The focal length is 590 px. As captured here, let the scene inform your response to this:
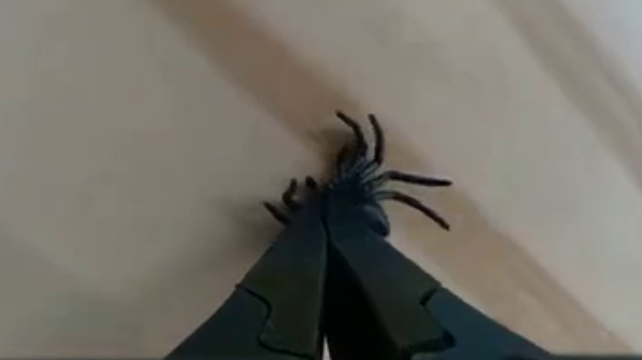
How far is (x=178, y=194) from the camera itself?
0.094m

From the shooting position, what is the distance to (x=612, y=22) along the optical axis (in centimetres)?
11.0

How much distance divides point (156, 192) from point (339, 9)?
0.041 m

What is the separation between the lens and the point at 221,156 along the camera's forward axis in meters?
0.094

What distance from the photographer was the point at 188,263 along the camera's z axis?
9.8 centimetres

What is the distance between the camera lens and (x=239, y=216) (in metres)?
0.098

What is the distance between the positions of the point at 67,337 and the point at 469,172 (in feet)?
0.248

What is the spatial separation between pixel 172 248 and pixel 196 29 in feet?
0.118

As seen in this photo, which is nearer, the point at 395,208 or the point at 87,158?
the point at 87,158

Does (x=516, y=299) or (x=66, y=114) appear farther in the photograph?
(x=516, y=299)

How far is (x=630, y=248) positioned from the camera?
5.11 inches

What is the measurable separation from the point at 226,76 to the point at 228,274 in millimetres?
34

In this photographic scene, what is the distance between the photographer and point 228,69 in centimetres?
9.0

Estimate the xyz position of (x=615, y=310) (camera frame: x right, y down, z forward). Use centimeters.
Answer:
(6.3, 2.8, 13.4)

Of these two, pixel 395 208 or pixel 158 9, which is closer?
pixel 158 9

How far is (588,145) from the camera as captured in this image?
11.8 centimetres

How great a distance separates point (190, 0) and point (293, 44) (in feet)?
0.057

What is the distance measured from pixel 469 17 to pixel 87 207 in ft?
0.231

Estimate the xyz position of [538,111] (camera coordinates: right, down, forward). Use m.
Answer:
(0.040, -0.013, 0.111)

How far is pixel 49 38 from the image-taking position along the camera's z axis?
3.14 inches

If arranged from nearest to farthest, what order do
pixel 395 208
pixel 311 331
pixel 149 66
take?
pixel 311 331 → pixel 149 66 → pixel 395 208

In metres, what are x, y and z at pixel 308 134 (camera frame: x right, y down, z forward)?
(-0.002, -0.008, 0.098)

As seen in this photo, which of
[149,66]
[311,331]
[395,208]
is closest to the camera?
[311,331]
